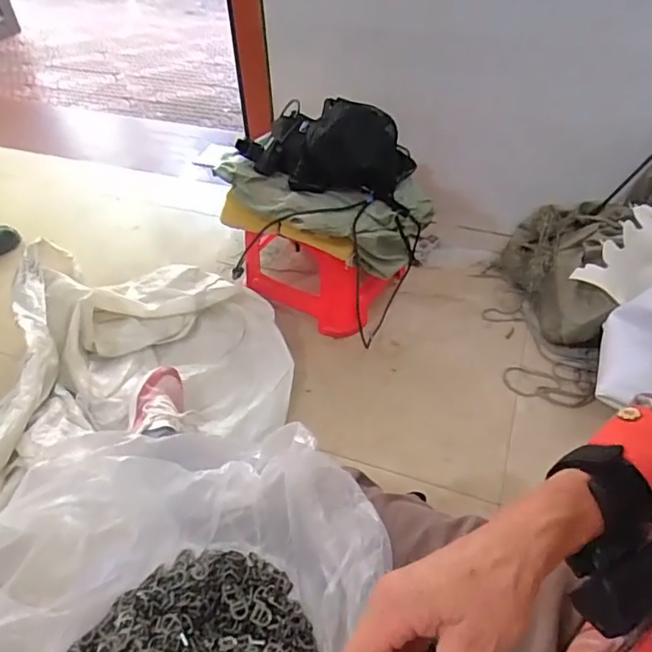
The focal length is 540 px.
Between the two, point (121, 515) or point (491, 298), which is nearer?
point (121, 515)

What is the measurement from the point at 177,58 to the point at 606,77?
192.3 cm

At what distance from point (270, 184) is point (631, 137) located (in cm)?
96.8

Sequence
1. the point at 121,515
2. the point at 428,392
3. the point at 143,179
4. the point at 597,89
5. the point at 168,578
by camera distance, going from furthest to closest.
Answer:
1. the point at 143,179
2. the point at 597,89
3. the point at 428,392
4. the point at 168,578
5. the point at 121,515

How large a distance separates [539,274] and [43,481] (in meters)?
1.061

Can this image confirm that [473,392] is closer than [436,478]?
No

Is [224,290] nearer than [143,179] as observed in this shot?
Yes

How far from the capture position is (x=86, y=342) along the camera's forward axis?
3.584 ft

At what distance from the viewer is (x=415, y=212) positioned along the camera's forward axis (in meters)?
1.053

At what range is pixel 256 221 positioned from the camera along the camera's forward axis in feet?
3.428

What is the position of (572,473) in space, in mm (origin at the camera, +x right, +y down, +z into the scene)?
(145, 86, 315)

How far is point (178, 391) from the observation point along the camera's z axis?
3.163ft

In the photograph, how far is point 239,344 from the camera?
1119 mm

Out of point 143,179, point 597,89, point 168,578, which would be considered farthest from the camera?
point 143,179

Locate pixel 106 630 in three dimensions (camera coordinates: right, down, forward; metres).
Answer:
(-0.216, 0.299, 0.529)

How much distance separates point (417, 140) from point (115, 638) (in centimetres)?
117.0

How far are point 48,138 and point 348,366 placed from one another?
1.511 m

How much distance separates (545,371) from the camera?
1114mm

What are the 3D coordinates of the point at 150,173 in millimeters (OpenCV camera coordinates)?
(-551, -477, 1688)

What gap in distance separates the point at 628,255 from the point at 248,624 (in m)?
0.984

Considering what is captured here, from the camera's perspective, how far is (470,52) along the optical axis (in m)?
1.094

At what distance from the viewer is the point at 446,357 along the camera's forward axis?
1.135 m

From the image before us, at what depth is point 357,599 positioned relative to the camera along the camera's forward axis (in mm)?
460
